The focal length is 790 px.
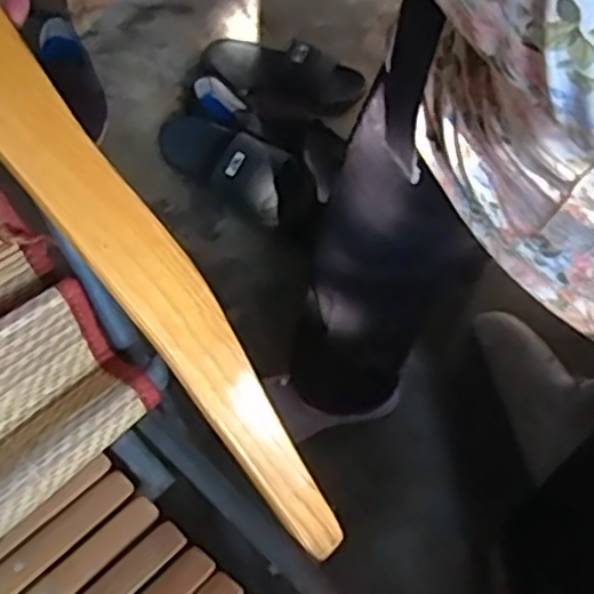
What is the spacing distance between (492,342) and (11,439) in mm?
587

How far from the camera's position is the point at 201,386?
535mm

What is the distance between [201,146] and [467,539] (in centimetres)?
69.5

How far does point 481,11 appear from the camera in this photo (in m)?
0.24

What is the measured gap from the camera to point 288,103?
127.9 cm

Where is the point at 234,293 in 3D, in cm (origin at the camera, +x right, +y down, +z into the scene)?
(-8.9, -0.6, 112.7)

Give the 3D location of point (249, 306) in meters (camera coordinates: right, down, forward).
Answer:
(-0.068, 0.013, 1.123)

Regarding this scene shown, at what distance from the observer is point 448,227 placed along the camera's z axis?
0.59 m

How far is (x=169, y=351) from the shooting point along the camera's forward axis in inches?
20.72

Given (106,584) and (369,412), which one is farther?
(369,412)

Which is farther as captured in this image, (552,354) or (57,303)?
(552,354)

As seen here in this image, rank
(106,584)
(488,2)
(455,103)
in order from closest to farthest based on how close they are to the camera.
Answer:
(488,2) → (455,103) → (106,584)

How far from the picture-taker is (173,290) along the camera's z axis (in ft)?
1.75

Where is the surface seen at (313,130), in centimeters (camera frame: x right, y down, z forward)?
(2.5, -25.3, 118.6)

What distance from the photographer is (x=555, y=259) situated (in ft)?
1.46

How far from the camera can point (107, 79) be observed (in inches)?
51.92

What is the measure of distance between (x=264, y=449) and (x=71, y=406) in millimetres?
166

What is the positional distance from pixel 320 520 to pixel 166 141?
818mm

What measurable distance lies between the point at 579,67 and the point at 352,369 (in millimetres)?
636

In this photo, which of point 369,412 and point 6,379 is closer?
point 6,379

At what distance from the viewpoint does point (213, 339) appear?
542 millimetres

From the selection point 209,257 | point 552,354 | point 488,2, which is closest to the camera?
point 488,2

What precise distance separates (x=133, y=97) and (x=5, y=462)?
864 mm
